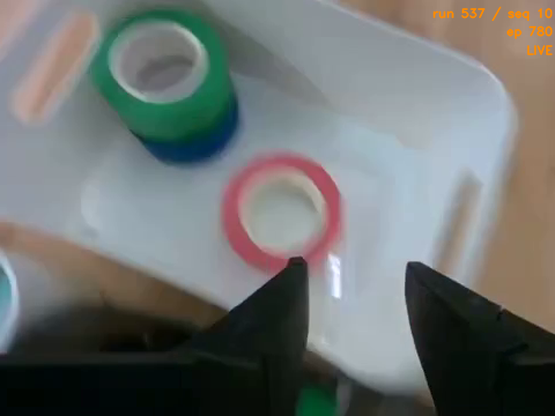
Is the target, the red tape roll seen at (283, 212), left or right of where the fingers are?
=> left
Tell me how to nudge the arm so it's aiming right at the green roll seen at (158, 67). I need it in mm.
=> left: 94mm, up: 60mm
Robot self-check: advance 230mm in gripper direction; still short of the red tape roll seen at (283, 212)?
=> no
